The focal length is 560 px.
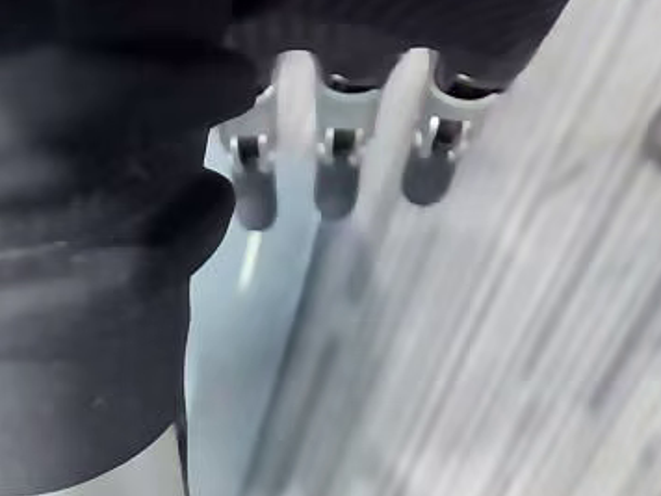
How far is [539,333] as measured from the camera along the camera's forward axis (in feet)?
2.014

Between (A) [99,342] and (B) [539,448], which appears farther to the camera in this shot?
(B) [539,448]

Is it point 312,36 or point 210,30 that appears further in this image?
point 312,36

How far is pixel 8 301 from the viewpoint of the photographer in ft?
0.200

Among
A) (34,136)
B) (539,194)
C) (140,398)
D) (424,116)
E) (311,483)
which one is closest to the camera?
(34,136)

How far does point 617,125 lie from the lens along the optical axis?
0.547 metres

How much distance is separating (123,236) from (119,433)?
1.24 inches

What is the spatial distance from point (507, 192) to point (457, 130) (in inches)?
19.55

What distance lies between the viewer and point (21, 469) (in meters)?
0.075

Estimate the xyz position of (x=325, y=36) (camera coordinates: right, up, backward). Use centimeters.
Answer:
(-0.1, 3.4, -9.1)

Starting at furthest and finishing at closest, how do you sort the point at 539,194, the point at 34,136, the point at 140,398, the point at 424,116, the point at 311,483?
the point at 311,483 → the point at 539,194 → the point at 424,116 → the point at 140,398 → the point at 34,136

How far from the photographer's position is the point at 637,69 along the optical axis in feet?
1.722

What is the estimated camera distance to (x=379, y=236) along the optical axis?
70.3 cm

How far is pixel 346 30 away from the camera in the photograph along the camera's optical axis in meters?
0.089

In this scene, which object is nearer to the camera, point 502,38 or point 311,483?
point 502,38

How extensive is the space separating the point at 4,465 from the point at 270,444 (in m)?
0.841

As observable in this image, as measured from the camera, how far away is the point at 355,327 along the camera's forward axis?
0.740m

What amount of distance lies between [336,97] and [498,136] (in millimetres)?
511

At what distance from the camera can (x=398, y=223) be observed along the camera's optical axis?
2.251 feet

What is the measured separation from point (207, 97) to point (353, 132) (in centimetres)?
9.1

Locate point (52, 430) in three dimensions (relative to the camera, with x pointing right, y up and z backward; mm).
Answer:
(-36, -24, -73)

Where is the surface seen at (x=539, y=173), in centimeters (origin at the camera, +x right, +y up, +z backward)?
(22.2, 7.9, -59.4)
